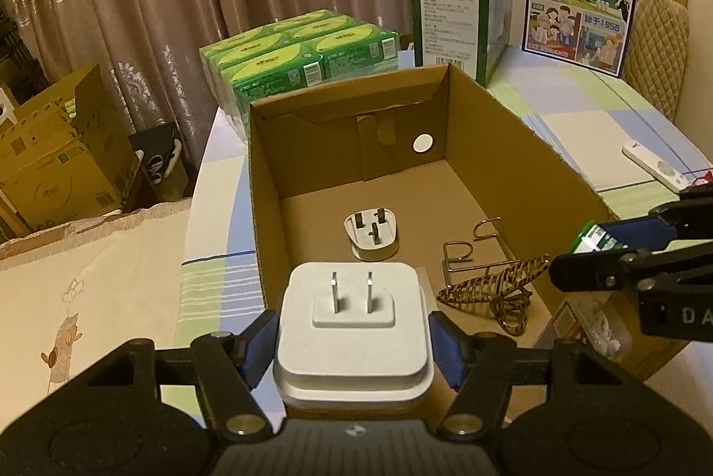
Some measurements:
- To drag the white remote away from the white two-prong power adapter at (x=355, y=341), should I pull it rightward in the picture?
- Yes
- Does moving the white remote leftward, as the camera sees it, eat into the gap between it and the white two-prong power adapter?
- Yes
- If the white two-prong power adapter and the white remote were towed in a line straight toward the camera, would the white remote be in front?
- No
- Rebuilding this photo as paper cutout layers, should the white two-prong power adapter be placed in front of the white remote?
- Yes
